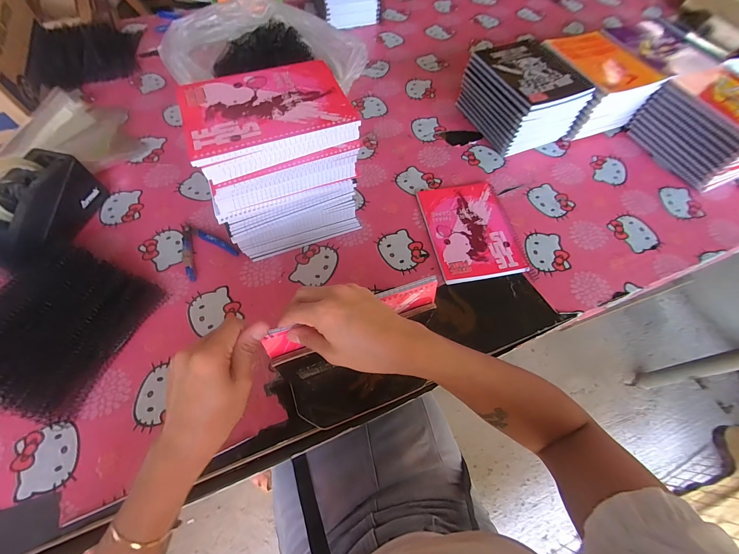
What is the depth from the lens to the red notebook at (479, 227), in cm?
56.0
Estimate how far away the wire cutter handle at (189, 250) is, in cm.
52.2
